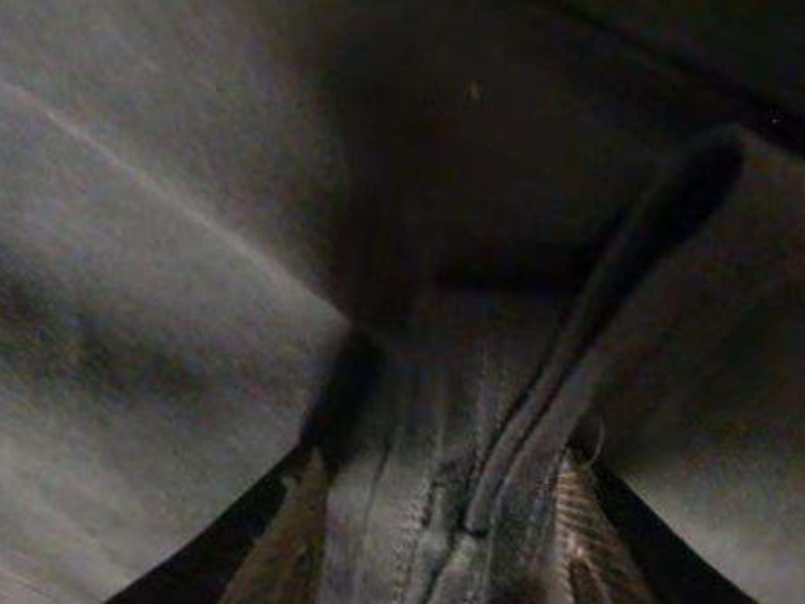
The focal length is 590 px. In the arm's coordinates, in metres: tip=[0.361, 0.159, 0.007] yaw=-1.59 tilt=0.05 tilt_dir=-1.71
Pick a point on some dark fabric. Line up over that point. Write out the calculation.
Dark fabric: pixel (467, 479)
Going straight down, the gripper lands at: (442, 488)
Error right in the picture ≈ 0.004 m
Error up in the picture ≈ 0.002 m
Picture right, in the arm's axes = (cos(yaw), sin(yaw)) = (cos(-1.59), sin(-1.59)) = (-0.019, -1.000)
Picture up, in the arm's axes = (-sin(yaw), cos(yaw)) = (1.000, -0.019)
Move = error right * picture right + error up * picture up = 0.004 * (-0.019, -1.000) + 0.002 * (1.000, -0.019) = (0.002, -0.004) m
New position = tip + move = (0.361, 0.159) + (0.002, -0.004) = (0.363, 0.155) m
Distance to move = sqrt(0.002^2 + (-0.004)^2) = 0.004 m
Lined up already (within 0.02 m)? 0.004 < 0.02, so yes
